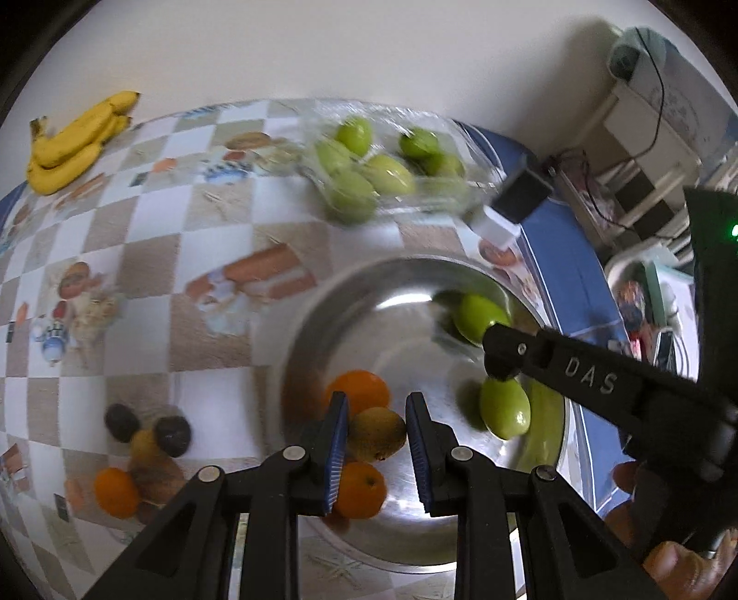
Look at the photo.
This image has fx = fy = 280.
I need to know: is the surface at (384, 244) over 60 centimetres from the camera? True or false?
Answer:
False.
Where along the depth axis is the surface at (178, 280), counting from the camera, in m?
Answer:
Estimated at 0.186 metres.
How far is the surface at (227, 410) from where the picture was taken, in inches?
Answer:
6.6 inches or so.
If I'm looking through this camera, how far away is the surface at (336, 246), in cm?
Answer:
Roughly 23.3 centimetres from the viewpoint.
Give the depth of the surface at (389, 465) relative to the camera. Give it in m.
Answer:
It's roughly 0.181 metres from the lens.
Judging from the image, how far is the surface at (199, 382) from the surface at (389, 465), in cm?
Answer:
That's roughly 14.5 centimetres.
